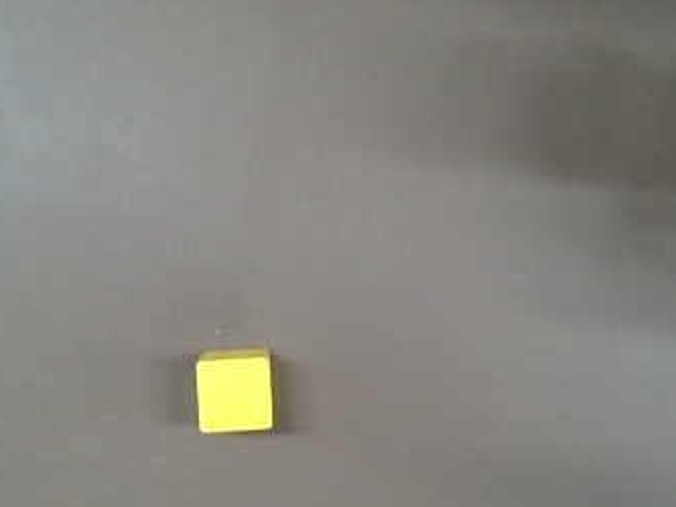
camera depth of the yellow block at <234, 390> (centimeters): 52.0
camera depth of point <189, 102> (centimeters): 57.0
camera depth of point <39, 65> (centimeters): 56.4
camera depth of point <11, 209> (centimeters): 56.3
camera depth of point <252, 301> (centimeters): 57.3
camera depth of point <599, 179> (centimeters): 58.8
